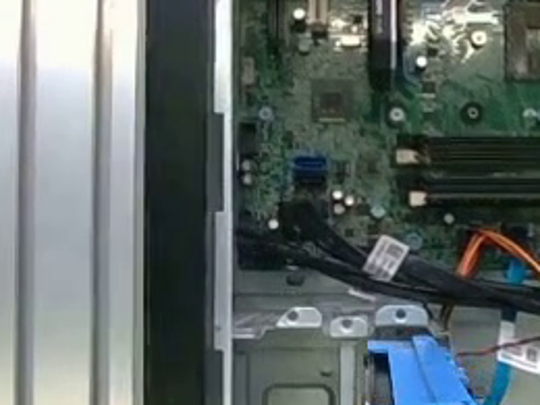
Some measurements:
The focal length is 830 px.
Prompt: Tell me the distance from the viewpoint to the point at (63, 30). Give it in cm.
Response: I'd estimate 46.1 cm.

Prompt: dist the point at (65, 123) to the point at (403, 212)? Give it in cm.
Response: Best guess: 18.6 cm.

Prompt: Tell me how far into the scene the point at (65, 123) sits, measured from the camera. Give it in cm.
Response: It's roughly 45.6 cm from the lens.

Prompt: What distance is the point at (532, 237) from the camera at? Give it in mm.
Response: Approximately 393 mm.

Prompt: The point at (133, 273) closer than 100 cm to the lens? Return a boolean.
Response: true

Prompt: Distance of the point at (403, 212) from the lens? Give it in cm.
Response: Somewhere near 41.1 cm.

